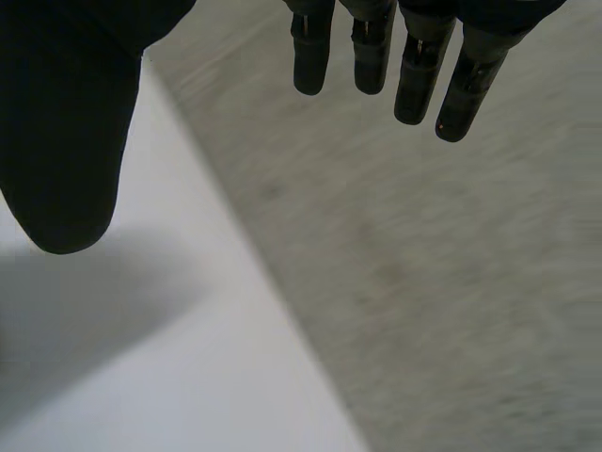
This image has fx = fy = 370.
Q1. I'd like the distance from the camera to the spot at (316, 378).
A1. Looks like 0.520 m.

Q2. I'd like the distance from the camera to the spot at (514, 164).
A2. Looks like 0.466 m.

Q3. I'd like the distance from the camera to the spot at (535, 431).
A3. Looks like 0.492 m.

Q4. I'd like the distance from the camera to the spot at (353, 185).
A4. Looks like 0.512 m.

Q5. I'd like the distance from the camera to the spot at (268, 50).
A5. Looks like 0.519 m.

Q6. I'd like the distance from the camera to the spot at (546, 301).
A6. Looks like 0.474 m.

